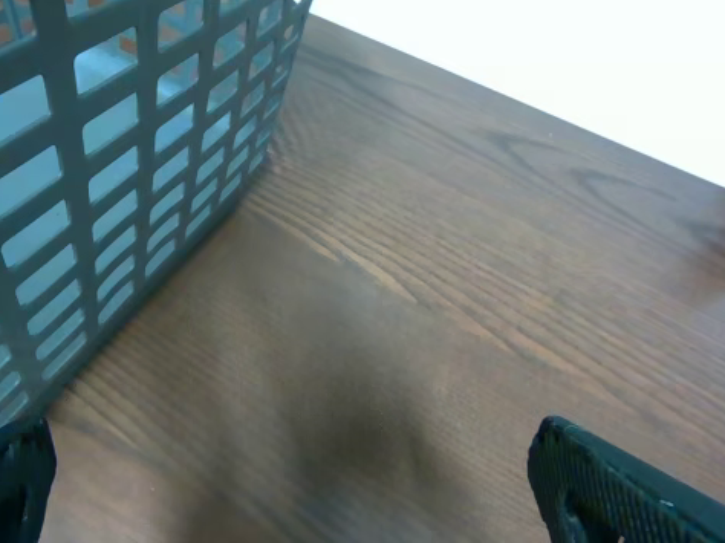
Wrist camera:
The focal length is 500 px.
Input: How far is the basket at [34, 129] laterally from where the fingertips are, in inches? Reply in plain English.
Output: The TCP must translate sideways to align with the basket at [34, 129], by 2.7 in to the left.
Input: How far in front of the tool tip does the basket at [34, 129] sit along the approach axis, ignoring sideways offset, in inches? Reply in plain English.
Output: Along the tool axis, the basket at [34, 129] sits beyond the tool tip by 2.5 in.
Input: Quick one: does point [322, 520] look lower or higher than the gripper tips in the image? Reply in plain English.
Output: In the image, point [322, 520] appears lower than the gripper tips.
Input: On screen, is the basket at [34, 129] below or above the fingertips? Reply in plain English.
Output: In the picture, the basket at [34, 129] is above the fingertips.
